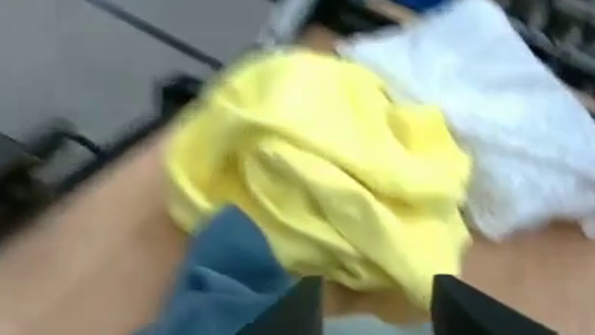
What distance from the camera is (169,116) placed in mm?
395

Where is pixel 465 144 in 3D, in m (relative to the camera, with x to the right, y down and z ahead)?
(0.132, -0.018, 0.377)

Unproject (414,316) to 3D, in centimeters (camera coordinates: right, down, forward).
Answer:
(7.6, 9.7, 30.6)

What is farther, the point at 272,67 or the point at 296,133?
the point at 272,67

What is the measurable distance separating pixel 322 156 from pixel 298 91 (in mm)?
50

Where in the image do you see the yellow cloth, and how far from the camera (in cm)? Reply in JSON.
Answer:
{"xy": [326, 177], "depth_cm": 27.0}

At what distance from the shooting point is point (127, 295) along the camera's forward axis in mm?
268

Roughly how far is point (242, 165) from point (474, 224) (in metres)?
0.201

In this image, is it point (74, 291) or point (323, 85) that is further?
point (323, 85)

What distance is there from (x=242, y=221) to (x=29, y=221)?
119mm

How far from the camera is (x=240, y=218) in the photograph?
271 millimetres

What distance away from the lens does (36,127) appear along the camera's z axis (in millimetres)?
1495

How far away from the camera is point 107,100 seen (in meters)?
1.675

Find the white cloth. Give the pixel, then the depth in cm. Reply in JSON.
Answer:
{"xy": [506, 116], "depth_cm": 39.7}

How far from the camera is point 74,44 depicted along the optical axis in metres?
1.869

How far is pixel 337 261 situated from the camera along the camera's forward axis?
0.947ft

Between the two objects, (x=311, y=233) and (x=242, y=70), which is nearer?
(x=311, y=233)

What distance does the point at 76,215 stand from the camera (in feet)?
0.984

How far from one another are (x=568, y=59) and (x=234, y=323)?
6.840ft
